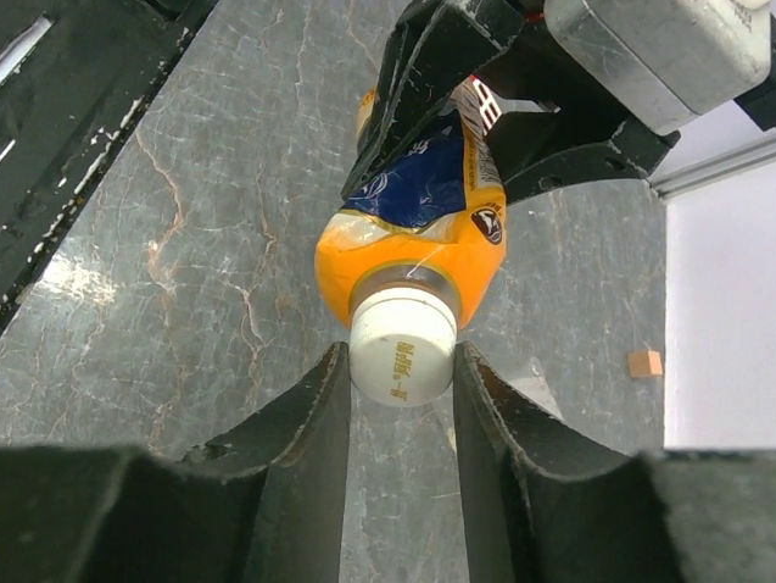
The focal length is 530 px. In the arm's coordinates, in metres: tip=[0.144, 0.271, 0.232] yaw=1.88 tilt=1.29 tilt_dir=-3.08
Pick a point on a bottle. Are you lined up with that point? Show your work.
Bottle: at (409, 253)
Spot straight below the gripper: (403, 351)
Gap right in the image ≈ 0.002 m
Gap up in the image ≈ 0.030 m
Image right, in the arm's axes = (cos(yaw), sin(yaw)) = (cos(1.88), sin(1.88)) = (-0.304, 0.953)
Image up, in the arm's axes = (-sin(yaw), cos(yaw)) = (-0.953, -0.304)
Move = gap right · image right + gap up · image up = 0.002 · (-0.304, 0.953) + 0.030 · (-0.953, -0.304) = (-0.029, -0.007) m
Target = tip + move = (0.144, 0.271) + (-0.029, -0.007) = (0.115, 0.264) m
Distance to move = √((-0.029)² + (-0.007)²) = 0.030 m
Lined up (within 0.02 m)? 0.030 ≥ 0.02, so no
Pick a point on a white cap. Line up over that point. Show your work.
White cap: at (402, 326)
Spot straight below the gripper: (403, 351)
Gap right in the image ≈ -0.010 m
Gap up in the image ≈ 0.003 m
Image right, in the arm's axes = (cos(yaw), sin(yaw)) = (cos(1.88), sin(1.88)) = (-0.304, 0.953)
Image up, in the arm's axes = (-sin(yaw), cos(yaw)) = (-0.953, -0.304)
Move = gap right · image right + gap up · image up = -0.010 · (-0.304, 0.953) + 0.003 · (-0.953, -0.304) = (0.000, -0.010) m
Target = tip + move = (0.144, 0.271) + (0.000, -0.010) = (0.144, 0.261) m
Distance to move = √(0.000² + (-0.010)²) = 0.010 m
Lined up to begin with (within 0.02 m)? 0.010 < 0.02, so yes
